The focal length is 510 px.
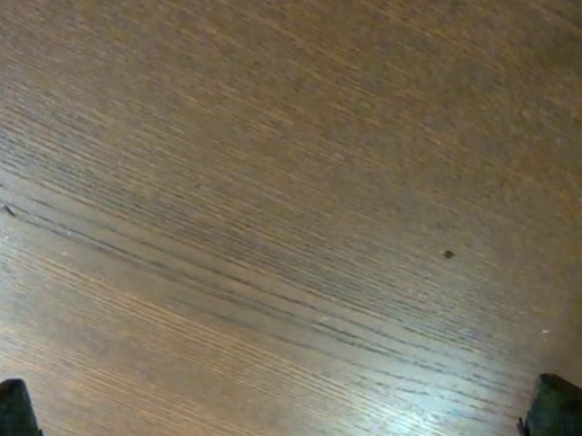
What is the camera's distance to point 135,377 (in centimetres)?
24.9

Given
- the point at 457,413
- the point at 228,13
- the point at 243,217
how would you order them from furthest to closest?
1. the point at 457,413
2. the point at 243,217
3. the point at 228,13

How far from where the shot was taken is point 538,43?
0.609ft

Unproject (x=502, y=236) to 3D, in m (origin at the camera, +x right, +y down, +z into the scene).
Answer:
(0.088, 0.008, 0.213)

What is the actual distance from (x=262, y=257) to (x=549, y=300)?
0.416 feet

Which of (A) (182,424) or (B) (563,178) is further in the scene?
(A) (182,424)

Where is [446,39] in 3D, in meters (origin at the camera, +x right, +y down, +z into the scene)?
(0.057, -0.065, 0.187)

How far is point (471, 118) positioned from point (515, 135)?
1.9 cm

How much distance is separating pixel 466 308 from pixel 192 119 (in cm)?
14.3

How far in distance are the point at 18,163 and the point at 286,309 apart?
131 mm

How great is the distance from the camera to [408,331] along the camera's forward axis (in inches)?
9.11

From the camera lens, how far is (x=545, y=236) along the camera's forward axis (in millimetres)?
211

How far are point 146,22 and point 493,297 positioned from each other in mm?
182

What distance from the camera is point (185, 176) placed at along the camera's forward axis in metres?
0.212

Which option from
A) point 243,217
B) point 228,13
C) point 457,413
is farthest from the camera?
point 457,413

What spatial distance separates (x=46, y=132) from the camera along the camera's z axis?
20.8 centimetres

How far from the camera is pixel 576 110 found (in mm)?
193

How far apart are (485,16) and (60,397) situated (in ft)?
0.854

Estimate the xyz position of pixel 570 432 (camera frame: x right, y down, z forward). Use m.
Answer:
(0.045, 0.035, 0.081)

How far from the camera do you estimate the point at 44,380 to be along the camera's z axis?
9.97 inches

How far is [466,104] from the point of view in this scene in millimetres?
195

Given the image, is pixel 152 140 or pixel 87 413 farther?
pixel 87 413

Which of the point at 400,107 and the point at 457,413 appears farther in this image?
the point at 457,413
